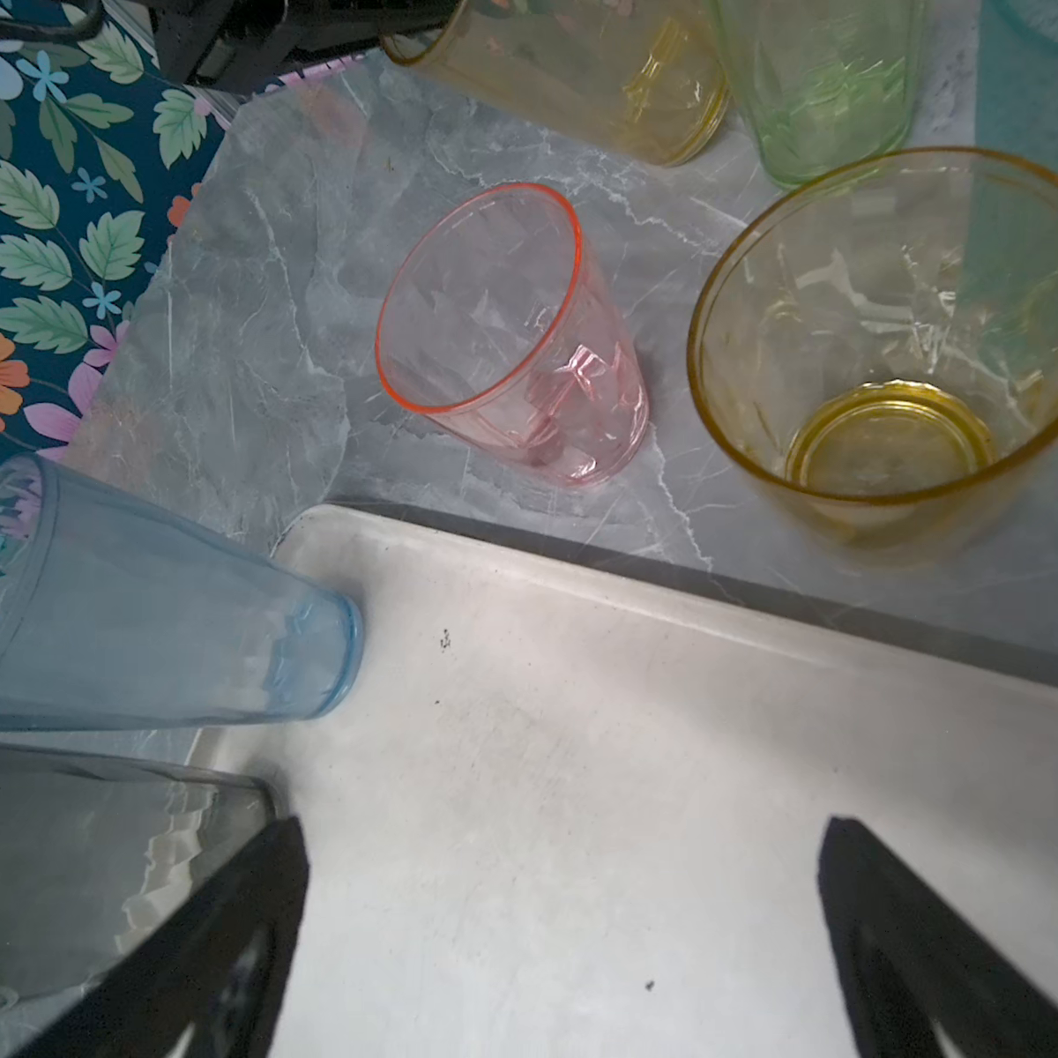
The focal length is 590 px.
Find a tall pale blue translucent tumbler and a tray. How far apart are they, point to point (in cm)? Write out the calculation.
Tall pale blue translucent tumbler: pixel (92, 614), depth ≈ 18.7 cm
Tray: pixel (580, 769), depth ≈ 21.8 cm
Offset across the image ≈ 16.6 cm
Depth offset = 21.8 − 18.7 = 3.1 cm
Distance = √(offset across the image² + depth offset²) = √(16.6² + 3.1²) = 16.9 cm
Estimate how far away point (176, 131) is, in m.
0.650
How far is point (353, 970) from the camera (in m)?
0.237
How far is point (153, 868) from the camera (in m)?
0.238
